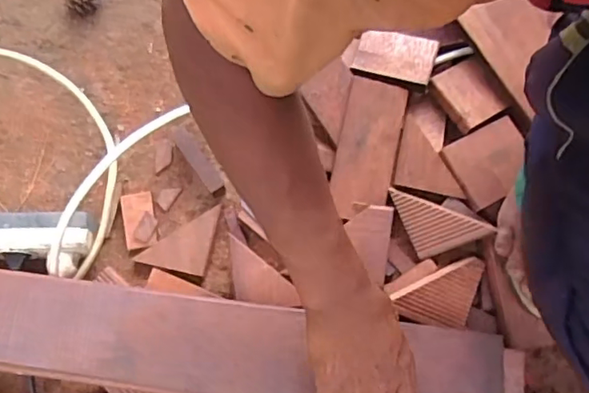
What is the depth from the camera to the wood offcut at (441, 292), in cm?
60.2
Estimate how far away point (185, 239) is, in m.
0.623
